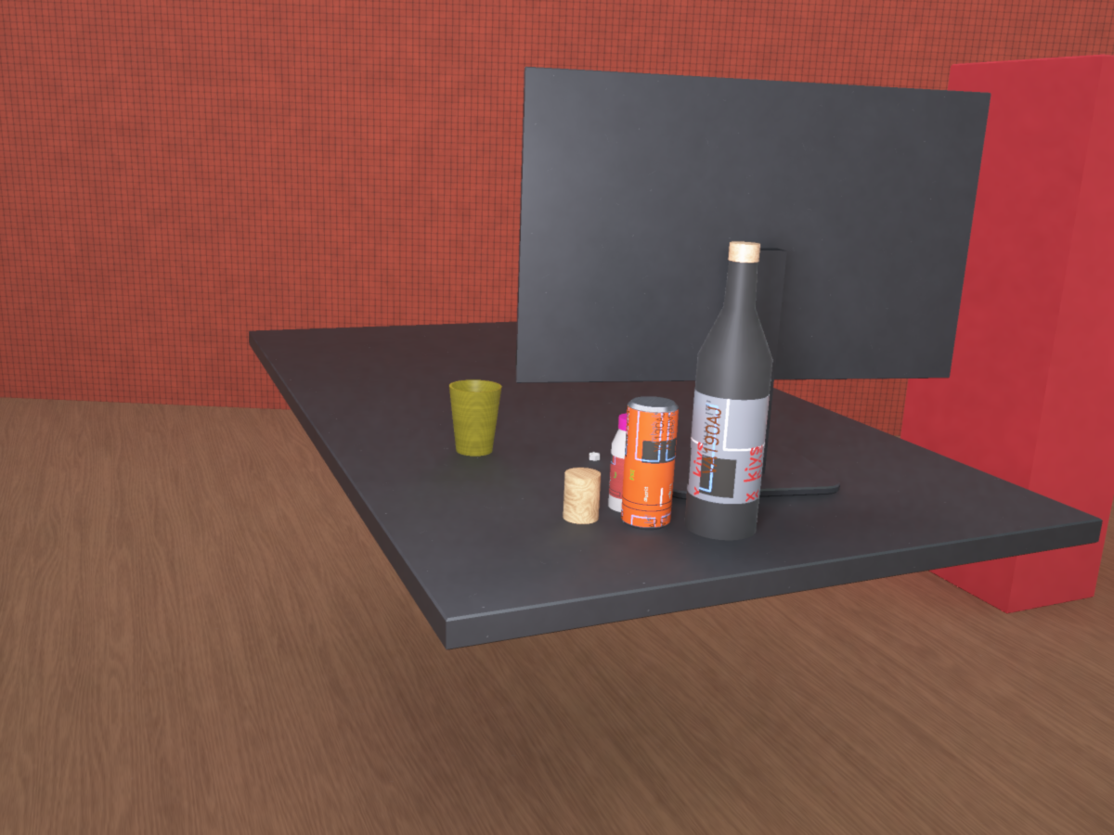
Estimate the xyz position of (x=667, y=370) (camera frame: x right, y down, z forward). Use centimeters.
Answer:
(13.1, -5.6, 120.1)

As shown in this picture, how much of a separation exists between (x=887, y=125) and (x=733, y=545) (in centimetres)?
53.0

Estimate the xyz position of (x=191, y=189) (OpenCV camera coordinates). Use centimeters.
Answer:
(-140.3, -87.5, 389.4)

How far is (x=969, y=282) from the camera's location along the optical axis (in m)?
2.577

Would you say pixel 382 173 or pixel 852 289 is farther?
pixel 382 173

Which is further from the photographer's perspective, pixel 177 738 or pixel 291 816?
pixel 177 738

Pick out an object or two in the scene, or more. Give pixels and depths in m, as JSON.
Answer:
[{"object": "bottle", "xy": [730, 410], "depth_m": 1.013}, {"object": "cup", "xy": [474, 415], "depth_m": 1.269}]

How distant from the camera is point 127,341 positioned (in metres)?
4.056

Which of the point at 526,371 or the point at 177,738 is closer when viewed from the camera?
the point at 526,371

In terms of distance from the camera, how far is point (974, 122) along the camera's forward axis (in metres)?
1.198

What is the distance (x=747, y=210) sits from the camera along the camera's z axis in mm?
1169

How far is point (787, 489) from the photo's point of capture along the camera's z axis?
1.187m

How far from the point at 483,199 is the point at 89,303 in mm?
1622

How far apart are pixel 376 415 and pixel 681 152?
591 millimetres

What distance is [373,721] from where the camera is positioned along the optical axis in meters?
1.970

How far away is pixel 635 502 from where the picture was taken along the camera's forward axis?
105.9cm

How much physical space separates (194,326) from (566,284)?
127.56 inches

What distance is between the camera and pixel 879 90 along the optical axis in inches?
45.81
